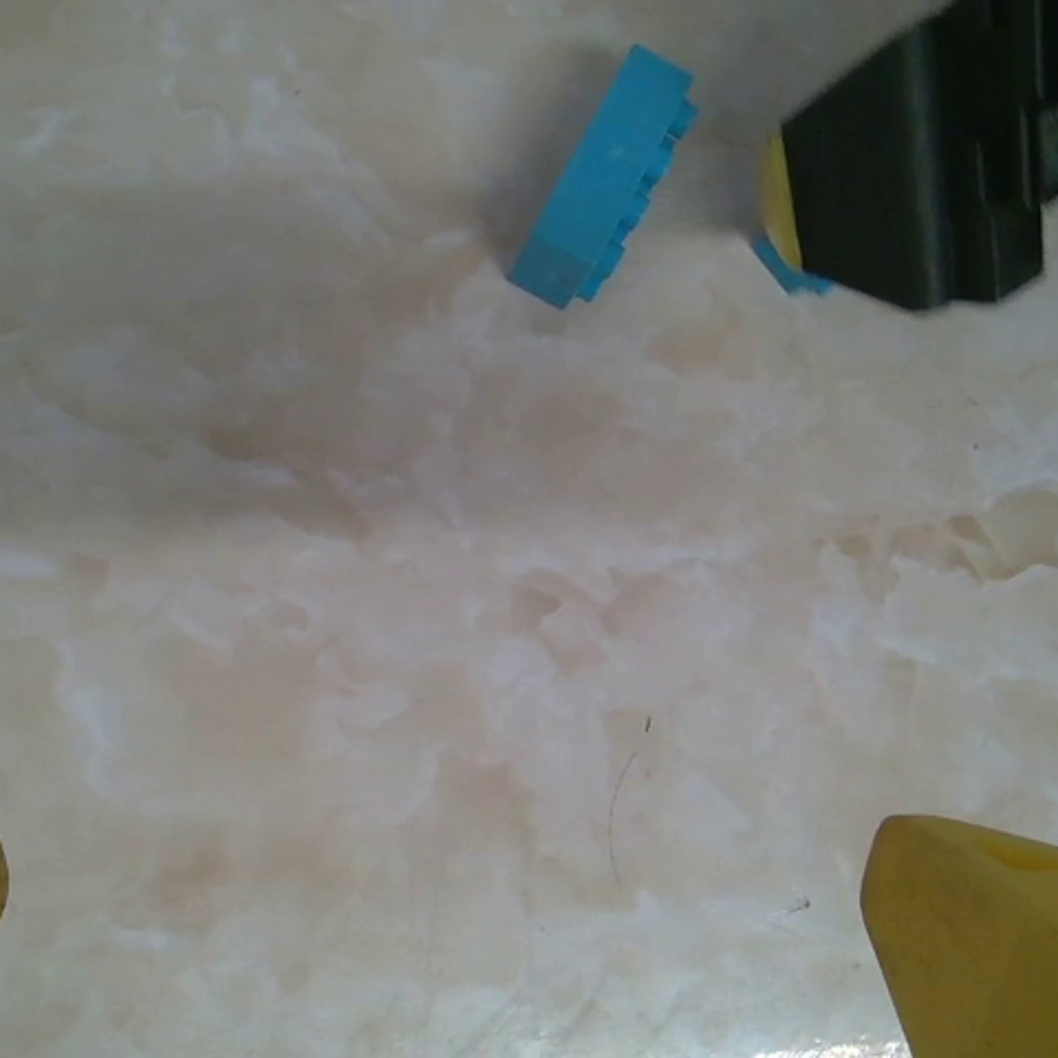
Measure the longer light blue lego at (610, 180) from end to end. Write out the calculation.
Physical size ≈ 7.0 cm
Edge pixels: (546, 301), (672, 64)
Apparent size = sqrt((672 - 546)^2 + (301 - 64)^2) = 268 px
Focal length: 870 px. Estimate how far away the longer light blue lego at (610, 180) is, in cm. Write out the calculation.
Distance = focal length * physical size / apparent size = 870 * 7.0 / 268 = 22.7 cm
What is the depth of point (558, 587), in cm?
24.2
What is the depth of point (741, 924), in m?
0.23
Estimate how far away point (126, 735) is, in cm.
22.5
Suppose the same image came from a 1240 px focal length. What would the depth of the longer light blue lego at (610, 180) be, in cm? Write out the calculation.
Distance = focal length * physical size / apparent size = 1240 * 7.0 / 268 = 32.4 cm
